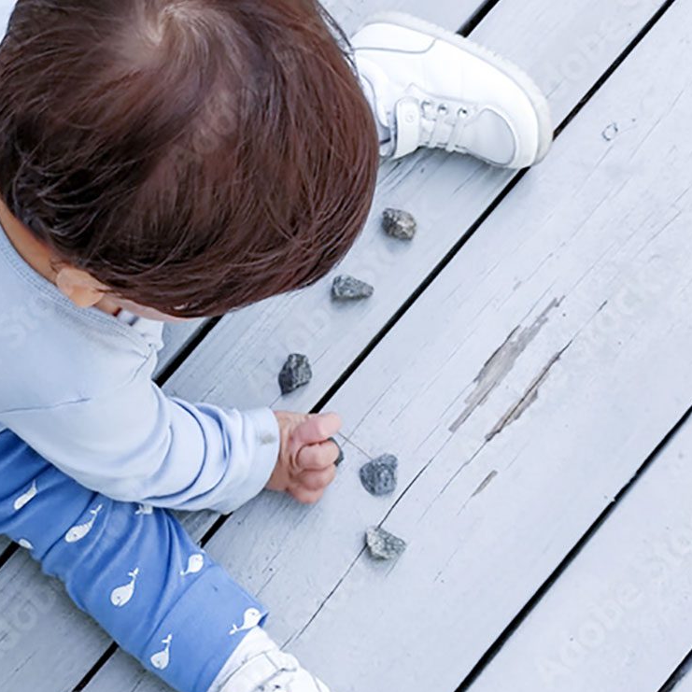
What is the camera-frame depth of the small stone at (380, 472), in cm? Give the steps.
Opposite edges: (381, 454), (381, 497)
Real span across the view ≈ 3.9 cm
Span in the image = 497 - 454 = 43 px
Focal length ≈ 1170 px
Depth = focal length × real span / span in the image = 1170 × 3.9 / 43 = 106.1 cm
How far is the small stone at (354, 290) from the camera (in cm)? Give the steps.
Opposite edges: (330, 288), (373, 288)
Real span across the view ≈ 4.0 cm
Span in the image = 373 - 330 = 43 px
Depth = focal length × real span / span in the image = 1170 × 4.0 / 43 = 108.8 cm
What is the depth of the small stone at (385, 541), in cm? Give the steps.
Opposite edges: (364, 543), (406, 543)
Real span across the view ≈ 3.8 cm
Span in the image = 406 - 364 = 42 px
Depth = focal length × real span / span in the image = 1170 × 3.8 / 42 = 105.9 cm
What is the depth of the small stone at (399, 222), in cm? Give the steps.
Opposite edges: (381, 224), (417, 224)
Real span across the view ≈ 3.4 cm
Span in the image = 417 - 381 = 36 px
Depth = focal length × real span / span in the image = 1170 × 3.4 / 36 = 110.5 cm
